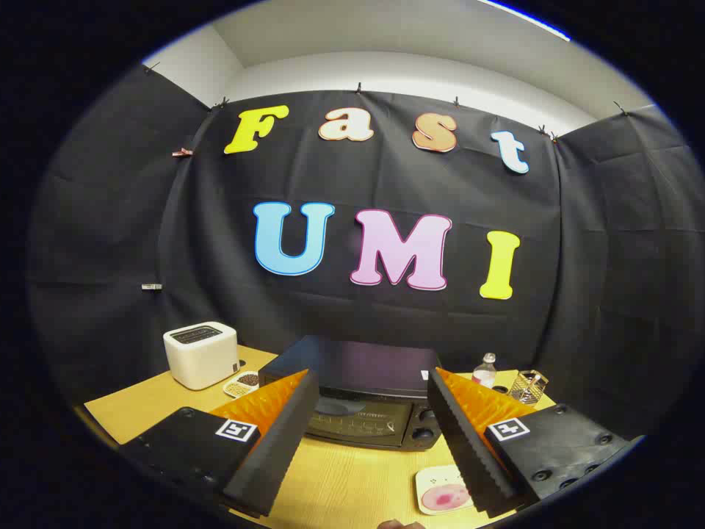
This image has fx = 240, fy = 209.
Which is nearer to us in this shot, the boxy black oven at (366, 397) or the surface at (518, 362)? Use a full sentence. Between the boxy black oven at (366, 397) and the surface at (518, 362), the lens is nearest to the boxy black oven at (366, 397).
